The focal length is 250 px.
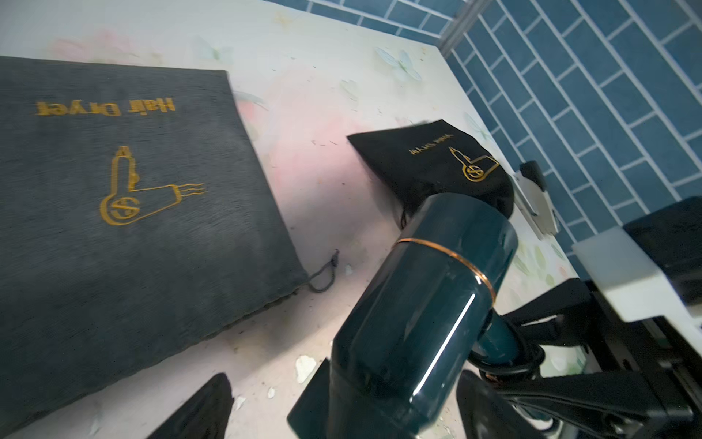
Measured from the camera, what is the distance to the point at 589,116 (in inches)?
20.13

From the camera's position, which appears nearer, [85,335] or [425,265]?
[425,265]

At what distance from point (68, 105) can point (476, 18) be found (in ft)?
2.619

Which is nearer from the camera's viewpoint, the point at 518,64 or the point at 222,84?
the point at 222,84

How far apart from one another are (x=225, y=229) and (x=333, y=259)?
10.8 cm

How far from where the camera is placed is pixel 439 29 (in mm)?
614

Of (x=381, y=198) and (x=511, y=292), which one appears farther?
(x=511, y=292)

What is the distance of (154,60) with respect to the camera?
250 mm

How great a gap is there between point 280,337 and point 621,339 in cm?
23.6

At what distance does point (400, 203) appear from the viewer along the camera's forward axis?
0.344 meters

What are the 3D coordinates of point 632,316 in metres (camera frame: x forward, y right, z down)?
(0.117, 0.138, 0.036)

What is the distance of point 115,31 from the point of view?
242 millimetres

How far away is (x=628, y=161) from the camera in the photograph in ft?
1.599

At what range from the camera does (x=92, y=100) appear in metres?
0.202

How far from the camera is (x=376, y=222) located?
12.30 inches

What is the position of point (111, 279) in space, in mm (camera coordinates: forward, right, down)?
(170, -161, 28)

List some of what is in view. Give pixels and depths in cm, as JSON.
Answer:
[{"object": "barrel", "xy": [418, 311], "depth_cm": 10.7}, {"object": "crumpled black pouch", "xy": [447, 163], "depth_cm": 31.3}, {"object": "flat grey pouch", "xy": [114, 191], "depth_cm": 18.8}]

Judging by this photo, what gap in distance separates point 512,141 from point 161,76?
2.382ft
